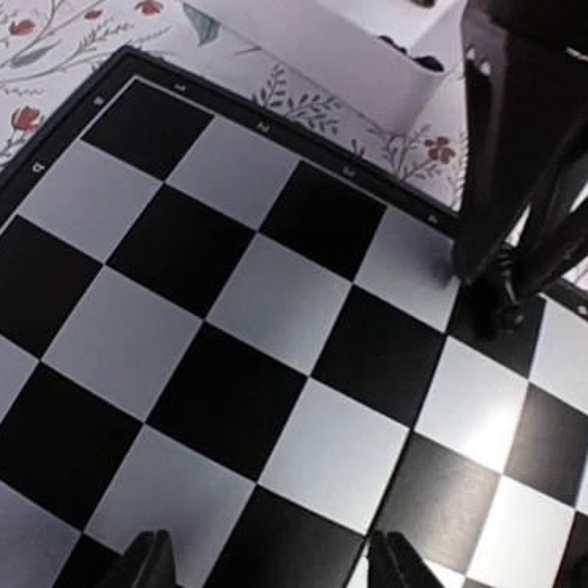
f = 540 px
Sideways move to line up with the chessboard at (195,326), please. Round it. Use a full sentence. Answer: The left/right displacement of the chessboard at (195,326) relative to the tool tip is 0.02 metres left.
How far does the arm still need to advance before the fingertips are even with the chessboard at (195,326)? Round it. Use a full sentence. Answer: In the pointing direction, the distance still to close between the jaws and the chessboard at (195,326) is 0.06 metres.
